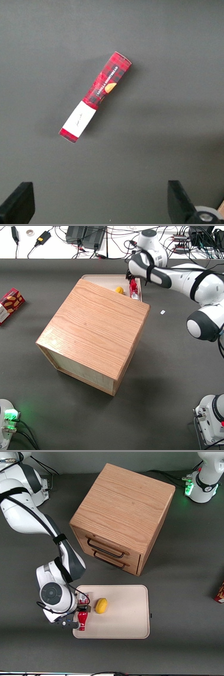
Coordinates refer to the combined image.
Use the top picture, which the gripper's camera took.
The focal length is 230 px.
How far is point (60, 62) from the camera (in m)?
0.535
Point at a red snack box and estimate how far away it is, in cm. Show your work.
Location: (95, 97)
Endpoints: (65, 138), (124, 56)
Size in pixels = sqrt((124 - 65)^2 + (138 - 56)^2) = 101 px
Physical size ≈ 21.7 cm
Distance from the camera = focal length * physical size / size in pixels = 230 * 21.7 / 101 = 49.4 cm
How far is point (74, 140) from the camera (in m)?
0.506
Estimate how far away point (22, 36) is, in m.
0.521
